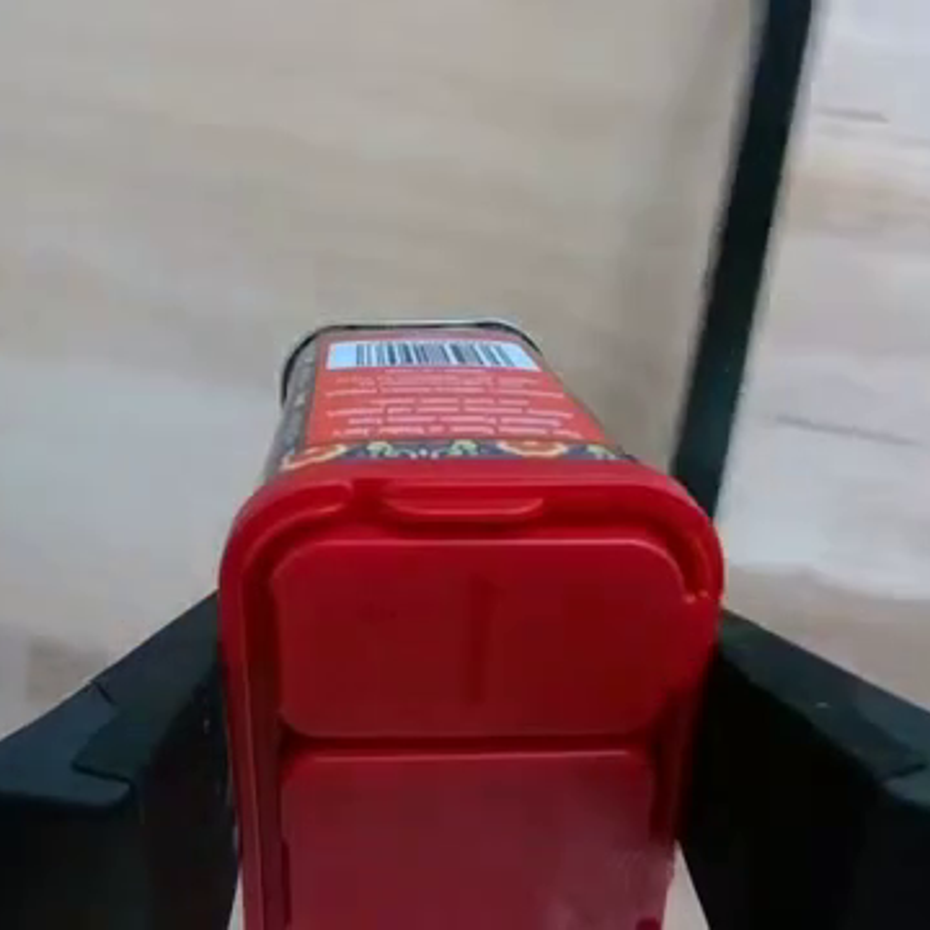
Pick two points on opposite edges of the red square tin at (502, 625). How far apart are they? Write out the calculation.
True span ≈ 4.5 cm
Edges: (220, 625), (716, 625)
Span in the image = 716 - 220 = 496 px
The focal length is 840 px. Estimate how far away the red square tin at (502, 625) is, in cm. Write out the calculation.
Depth = focal length * true span / span in the image = 840 * 4.5 / 496 = 7.6 cm
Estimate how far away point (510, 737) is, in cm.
7.8
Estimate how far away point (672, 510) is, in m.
0.07
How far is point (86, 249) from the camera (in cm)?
22.6
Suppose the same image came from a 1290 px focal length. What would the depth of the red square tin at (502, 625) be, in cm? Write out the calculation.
Depth = focal length * true span / span in the image = 1290 * 4.5 / 496 = 11.7 cm
